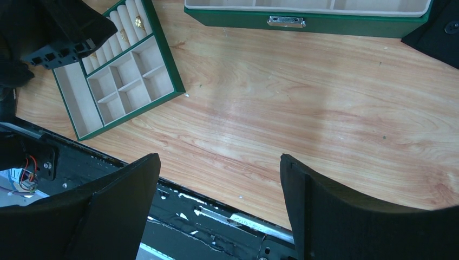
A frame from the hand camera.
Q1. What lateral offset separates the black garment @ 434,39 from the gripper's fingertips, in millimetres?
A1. Right: 211 mm

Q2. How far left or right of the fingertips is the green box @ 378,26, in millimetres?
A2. Right: 148 mm

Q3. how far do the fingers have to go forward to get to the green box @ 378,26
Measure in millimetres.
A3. 132 mm

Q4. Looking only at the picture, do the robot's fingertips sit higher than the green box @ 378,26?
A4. Nope

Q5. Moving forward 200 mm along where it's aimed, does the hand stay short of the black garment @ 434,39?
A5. Nope

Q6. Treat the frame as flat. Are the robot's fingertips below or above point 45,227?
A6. Above

